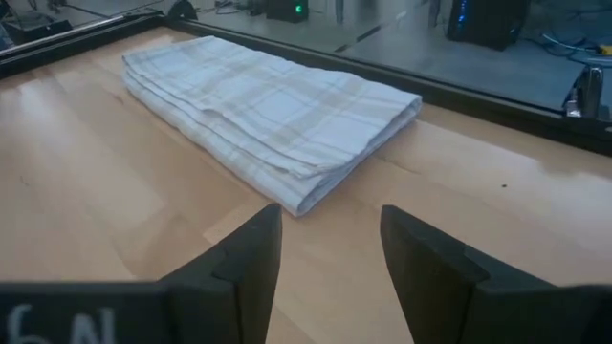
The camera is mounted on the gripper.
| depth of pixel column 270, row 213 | 10 cm. |
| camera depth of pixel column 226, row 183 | 26 cm. |
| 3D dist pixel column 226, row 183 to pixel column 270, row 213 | 17 cm. |
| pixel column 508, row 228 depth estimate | 20 cm. |
